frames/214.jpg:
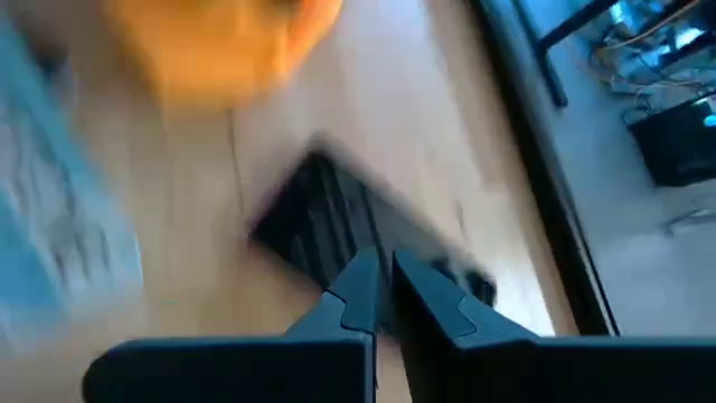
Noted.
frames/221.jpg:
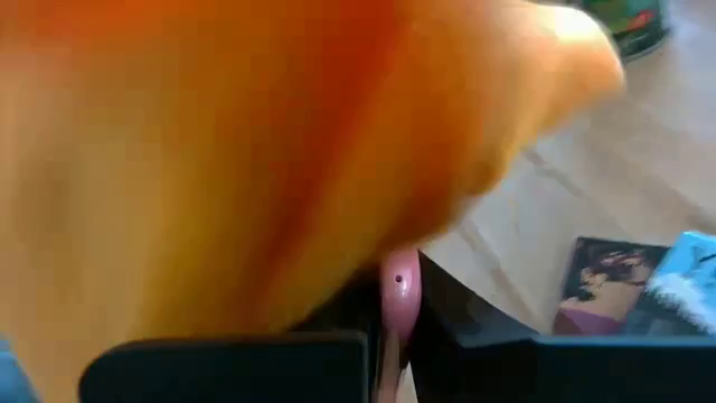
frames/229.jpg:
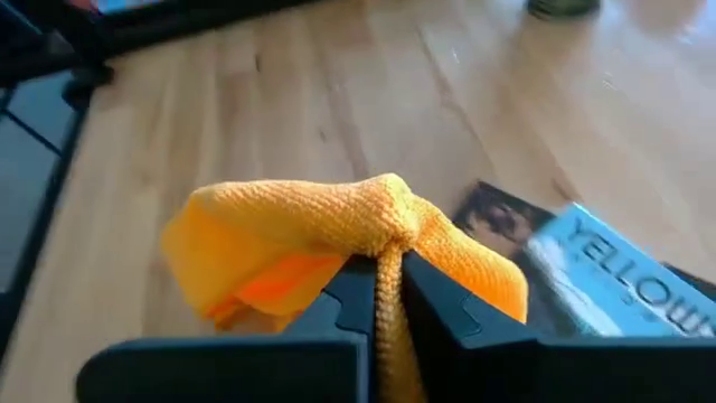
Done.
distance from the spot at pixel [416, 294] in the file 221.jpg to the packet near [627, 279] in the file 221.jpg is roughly 231 mm
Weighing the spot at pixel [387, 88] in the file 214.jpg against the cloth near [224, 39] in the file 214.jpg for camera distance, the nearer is the cloth near [224, 39] in the file 214.jpg.
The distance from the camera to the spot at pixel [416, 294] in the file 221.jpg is 75 mm.
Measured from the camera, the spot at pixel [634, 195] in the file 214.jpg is 2258 mm away.
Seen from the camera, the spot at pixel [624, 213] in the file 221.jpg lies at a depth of 267 mm.
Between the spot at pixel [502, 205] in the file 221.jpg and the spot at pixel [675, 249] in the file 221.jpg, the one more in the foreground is the spot at pixel [675, 249] in the file 221.jpg.
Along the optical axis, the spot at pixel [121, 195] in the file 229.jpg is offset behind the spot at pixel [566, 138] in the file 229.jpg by 42 mm.
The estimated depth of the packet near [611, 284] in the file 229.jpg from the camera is 191 mm.
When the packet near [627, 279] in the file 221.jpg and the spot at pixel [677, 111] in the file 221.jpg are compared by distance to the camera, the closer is the packet near [627, 279] in the file 221.jpg.
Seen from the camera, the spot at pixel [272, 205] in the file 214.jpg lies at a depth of 178 mm.
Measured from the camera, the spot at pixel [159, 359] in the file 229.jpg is 34 mm away.
